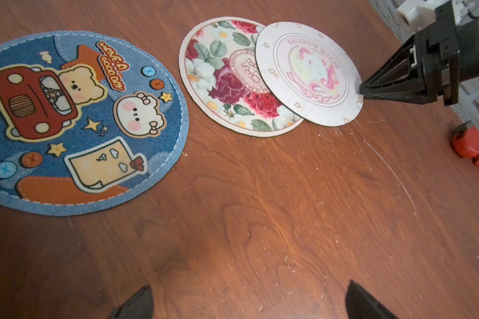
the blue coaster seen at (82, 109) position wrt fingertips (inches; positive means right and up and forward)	-6.3, 2.3, 5.1
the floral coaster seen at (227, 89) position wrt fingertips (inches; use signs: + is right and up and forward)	-1.2, 2.8, 7.7
